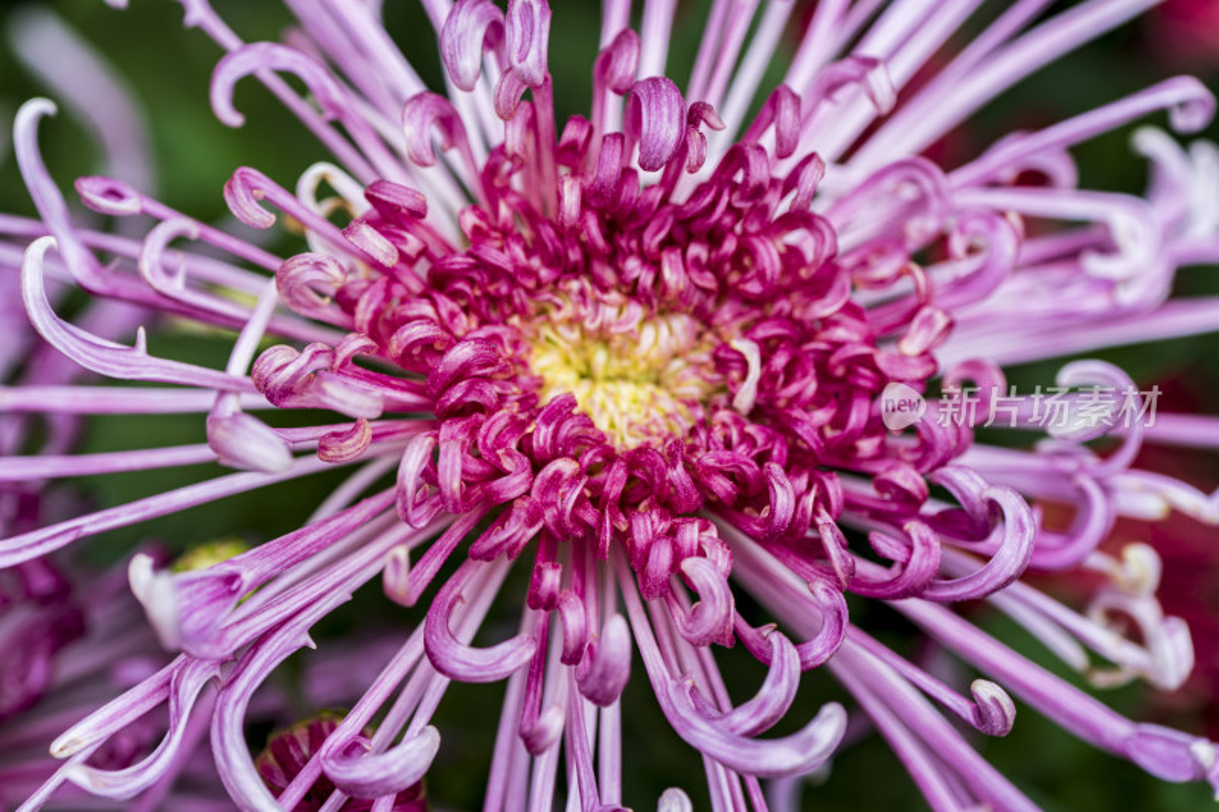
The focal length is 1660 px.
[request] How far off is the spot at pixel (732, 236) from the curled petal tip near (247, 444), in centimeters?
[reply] My estimate is 6.2cm.
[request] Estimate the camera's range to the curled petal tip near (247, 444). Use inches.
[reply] Roughly 6.3in from the viewpoint.
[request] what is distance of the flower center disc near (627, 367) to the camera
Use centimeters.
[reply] The flower center disc near (627, 367) sits about 19.9cm away.
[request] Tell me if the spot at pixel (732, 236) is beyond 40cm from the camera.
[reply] no
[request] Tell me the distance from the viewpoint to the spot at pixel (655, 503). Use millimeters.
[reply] Close to 181mm.
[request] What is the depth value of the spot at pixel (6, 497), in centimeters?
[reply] 19.5cm or so.
